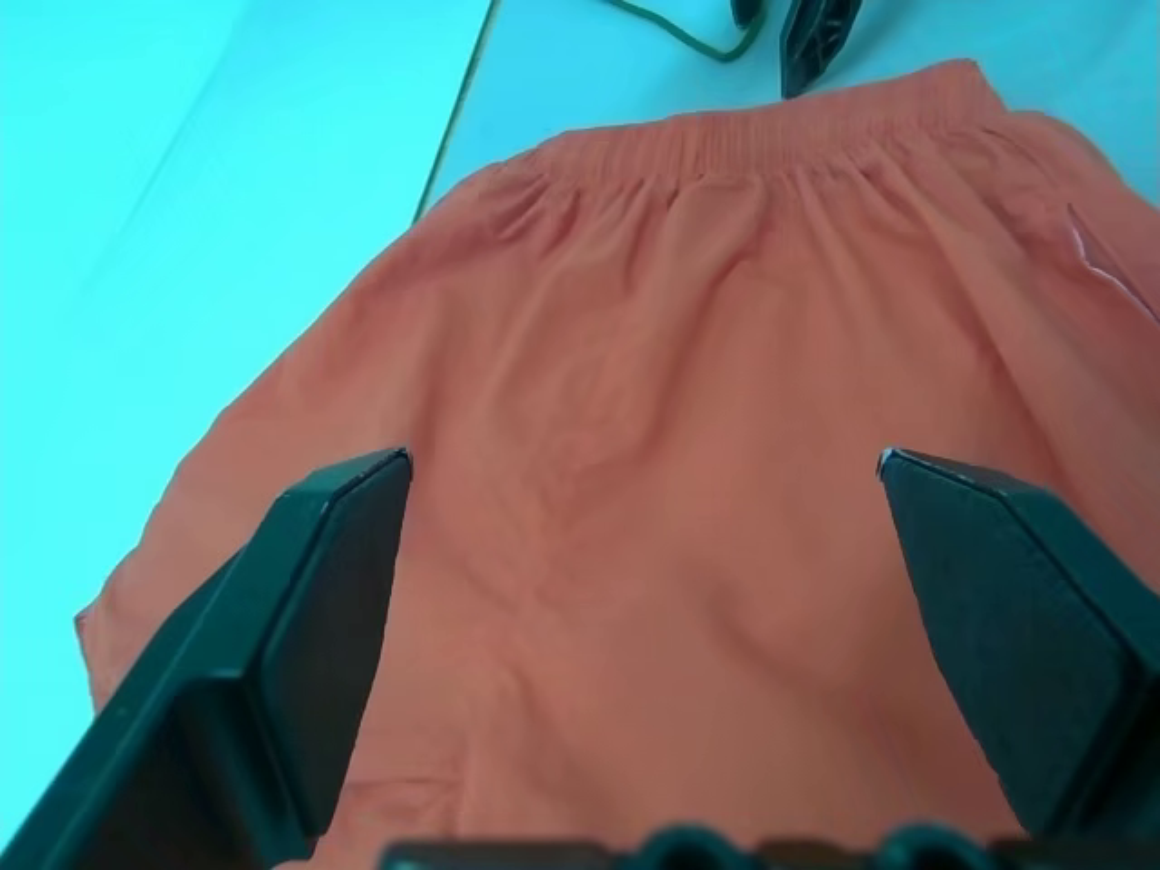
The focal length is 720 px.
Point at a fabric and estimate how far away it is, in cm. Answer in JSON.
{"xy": [646, 352], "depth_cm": 27.2}
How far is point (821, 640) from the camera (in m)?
0.192
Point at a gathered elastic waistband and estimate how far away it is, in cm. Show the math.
Location: (780, 136)
Edges: (558, 174), (996, 92)
Size in pixels = √((996 - 558)² + (174 - 92)²) = 446 px
Real size ≈ 18.3 cm
Distance = focal length × real size / size in pixels = 720 × 18.3 / 446 = 29.5 cm
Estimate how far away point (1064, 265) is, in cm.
20.5
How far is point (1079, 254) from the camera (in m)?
0.202
